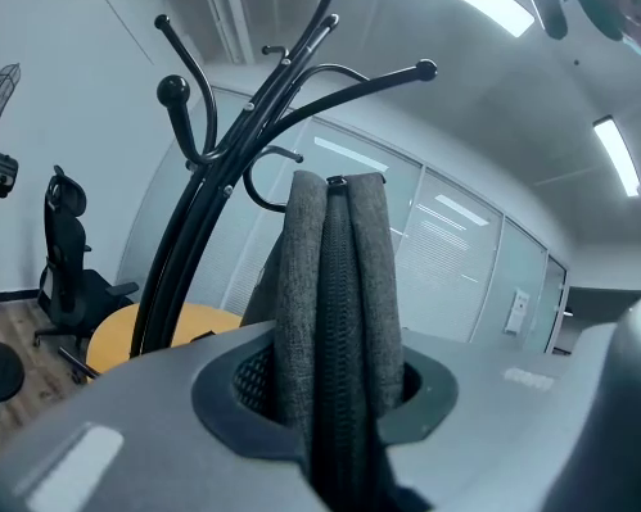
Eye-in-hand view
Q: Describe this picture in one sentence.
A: A wide-angle view of an office shows a grey fabric item with a zip held up close to the camera, with a black coat stand, an office chair, a yellow tabletop and a partition wall behind it.
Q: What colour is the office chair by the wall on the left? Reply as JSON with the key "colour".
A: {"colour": "black"}
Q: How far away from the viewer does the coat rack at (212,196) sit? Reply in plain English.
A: The distance between the lens and the coat rack at (212,196) is 18 centimetres.
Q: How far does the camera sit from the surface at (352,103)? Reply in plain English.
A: The camera is separated from the surface at (352,103) by 134 centimetres.
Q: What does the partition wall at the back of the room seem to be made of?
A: It seems to be made of glass panels in a frame.
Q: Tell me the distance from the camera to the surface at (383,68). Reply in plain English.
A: From the lens, the surface at (383,68) is about 130 centimetres away.
